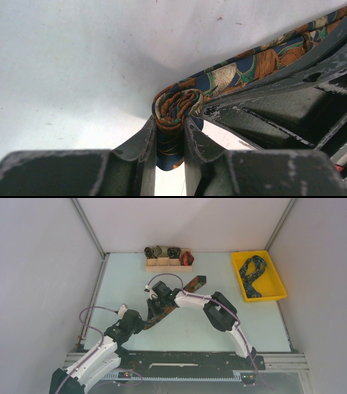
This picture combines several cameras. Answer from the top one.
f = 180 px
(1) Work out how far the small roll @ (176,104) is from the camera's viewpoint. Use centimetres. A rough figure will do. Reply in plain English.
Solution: Roughly 15 centimetres from the viewpoint.
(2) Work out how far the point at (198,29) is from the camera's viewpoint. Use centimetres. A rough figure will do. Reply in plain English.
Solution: Roughly 18 centimetres from the viewpoint.
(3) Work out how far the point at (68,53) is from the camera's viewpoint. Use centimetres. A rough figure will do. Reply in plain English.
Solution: Roughly 13 centimetres from the viewpoint.
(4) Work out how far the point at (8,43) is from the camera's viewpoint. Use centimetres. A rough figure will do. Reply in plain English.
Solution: Roughly 11 centimetres from the viewpoint.
